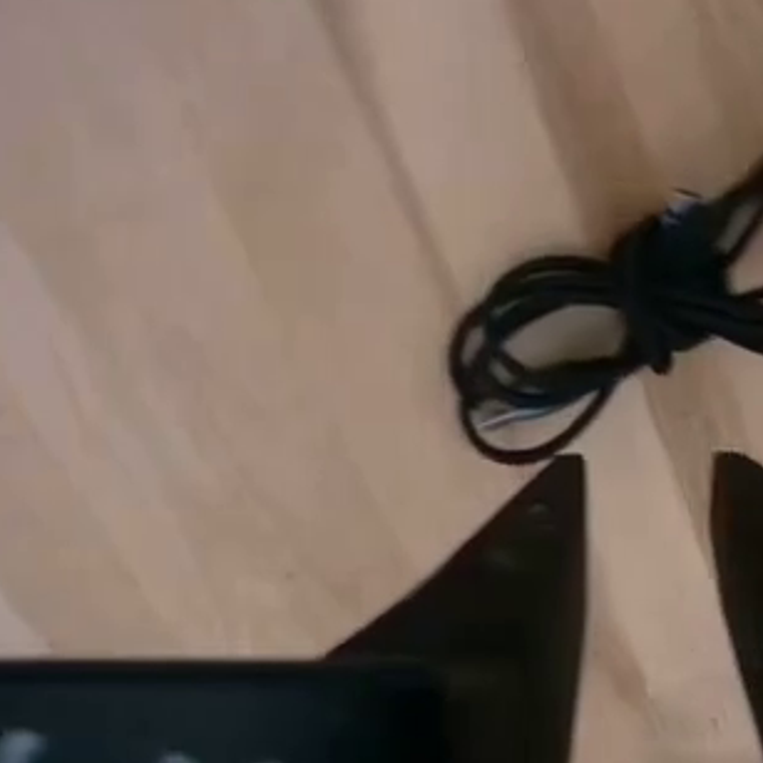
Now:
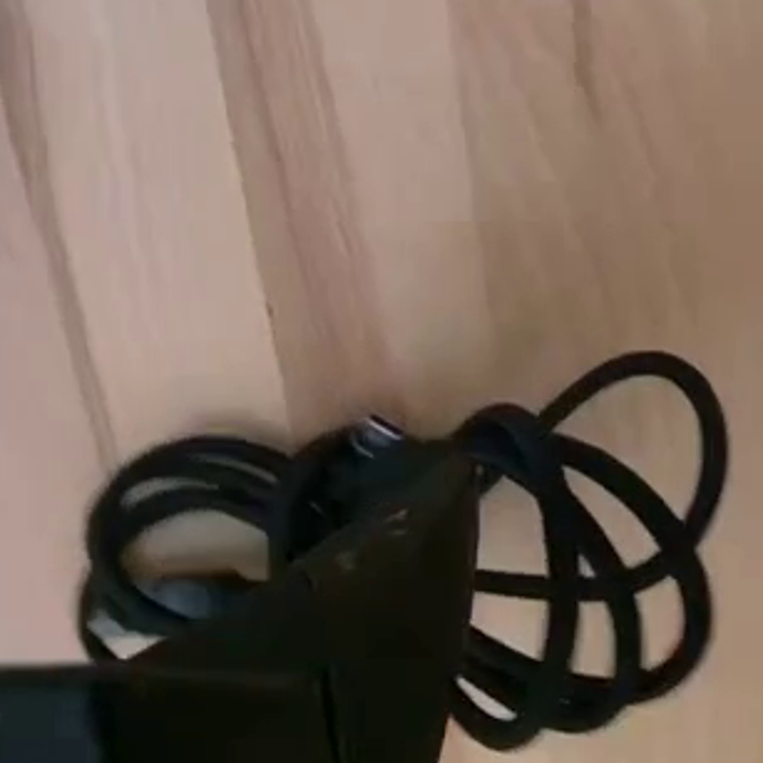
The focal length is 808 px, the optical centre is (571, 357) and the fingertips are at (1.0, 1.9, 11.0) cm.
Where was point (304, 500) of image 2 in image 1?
[643, 265]
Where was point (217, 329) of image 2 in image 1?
[515, 173]
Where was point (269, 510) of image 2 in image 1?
[614, 285]
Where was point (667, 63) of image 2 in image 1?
out of view
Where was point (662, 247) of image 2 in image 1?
out of view
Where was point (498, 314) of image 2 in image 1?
[720, 99]
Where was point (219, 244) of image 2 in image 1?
[507, 111]
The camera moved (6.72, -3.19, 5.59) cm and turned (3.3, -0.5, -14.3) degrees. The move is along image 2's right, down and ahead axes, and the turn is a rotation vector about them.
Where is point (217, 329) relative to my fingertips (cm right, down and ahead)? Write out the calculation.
In image 1: (515, 173)
Lens distortion: small
With the camera's turn undone = (515, 173) rotated by (-3.3, 0.5, 14.3) degrees = (563, 214)
Shift in x = 563 - 217 = 346 px
Pixels from centre = 563 - 571 = -8 px
Depth = (focal length * move right - pixels from centre * move ahead) / shift = (808 * 6.72 - (-8) * 5.59) / 346 = (5429.76 - (-44.72)) / 346 = 5474.48 / 346 = 15.8 cm
Right of the camera = (x - centre x) * depth / focal length = (217 - 571) * 15.8 / 808 = -6.9 cm
Down from the camera = (y - centre y) * depth / focal length = (329 - 357) * 15.8 / 808 = -0.5 cm
Offset = (right, down, depth) - fingertips = (-6.9, -0.5, 15.8) - (1.0, 1.9, 11.0) = (-7.9, -2.4, 4.8) cm
Would the fingertips close on that exact spot? no
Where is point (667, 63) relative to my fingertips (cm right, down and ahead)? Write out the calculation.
In image 1: out of view, so can't triangulate
Depth by eye ~ 13.8 cm
Right of the camera = (x - centre x) * depth / focal length = (667 - 571) * 13.8 / 808 = 1.6 cm
Down from the camera = (y - centre y) * depth / focal length = (63 - 357) * 13.8 / 808 = -5.0 cm
Offset = (right, down, depth) - fingertips = (1.6, -5.0, 13.8) - (1.0, 1.9, 11.0) = (0.6, -6.9, 2.8) cm
Would the fingertips close on that exact spot? no
